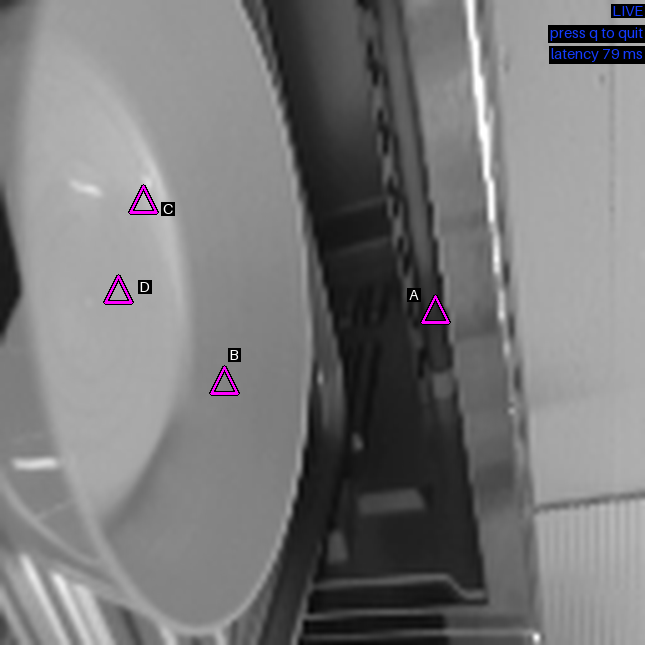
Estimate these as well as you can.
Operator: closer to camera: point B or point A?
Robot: point B
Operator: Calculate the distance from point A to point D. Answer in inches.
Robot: roughly 7.4 inches
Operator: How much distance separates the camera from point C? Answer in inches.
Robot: roughly 8.2 inches
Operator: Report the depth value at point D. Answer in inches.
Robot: roughly 7.9 inches
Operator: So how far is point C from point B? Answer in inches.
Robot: roughly 2.1 inches
